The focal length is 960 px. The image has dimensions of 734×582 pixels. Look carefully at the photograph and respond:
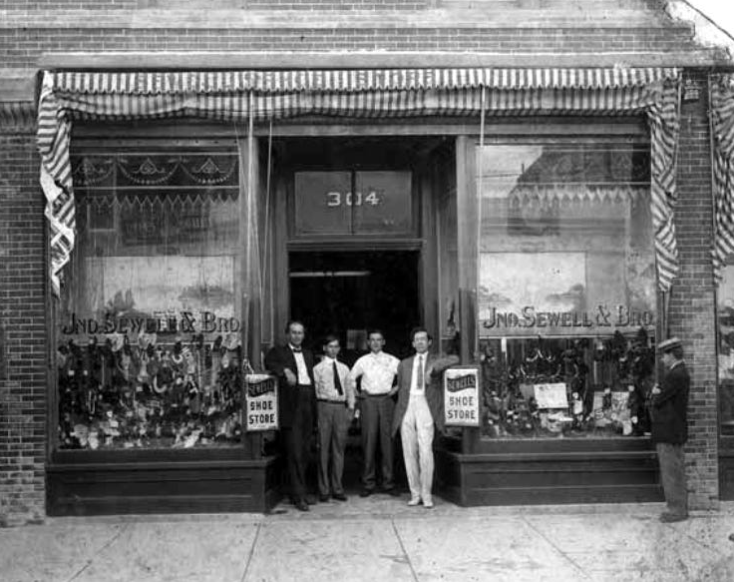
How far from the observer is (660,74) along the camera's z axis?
997 cm

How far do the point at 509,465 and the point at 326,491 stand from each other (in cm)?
205

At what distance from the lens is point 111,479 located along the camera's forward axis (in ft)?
31.9

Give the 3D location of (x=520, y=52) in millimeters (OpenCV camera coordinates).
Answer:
(1618, -2519, 10195)

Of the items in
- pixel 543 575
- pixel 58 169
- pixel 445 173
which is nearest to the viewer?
pixel 543 575

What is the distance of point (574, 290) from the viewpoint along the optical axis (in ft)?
34.4

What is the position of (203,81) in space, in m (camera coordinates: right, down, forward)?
(-1.64, -2.11, 9.68)

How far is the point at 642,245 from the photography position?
10.5 meters

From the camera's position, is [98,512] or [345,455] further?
[345,455]

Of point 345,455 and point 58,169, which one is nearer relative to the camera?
point 58,169

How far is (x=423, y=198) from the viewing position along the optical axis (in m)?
11.6

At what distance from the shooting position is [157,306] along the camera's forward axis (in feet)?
33.4

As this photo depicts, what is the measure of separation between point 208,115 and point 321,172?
215 cm

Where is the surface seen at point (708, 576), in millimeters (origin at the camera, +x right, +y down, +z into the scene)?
(2662, 2223, 7512)

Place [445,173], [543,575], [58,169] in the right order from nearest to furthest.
[543,575]
[58,169]
[445,173]

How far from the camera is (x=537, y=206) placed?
34.6 ft

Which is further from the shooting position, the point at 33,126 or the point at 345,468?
the point at 345,468

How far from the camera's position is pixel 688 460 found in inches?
398

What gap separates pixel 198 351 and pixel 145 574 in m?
2.93

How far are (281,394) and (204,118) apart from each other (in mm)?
2970

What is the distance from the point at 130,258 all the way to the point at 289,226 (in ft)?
6.83

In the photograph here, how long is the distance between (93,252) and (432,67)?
405 cm

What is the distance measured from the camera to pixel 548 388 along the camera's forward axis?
10.4 m
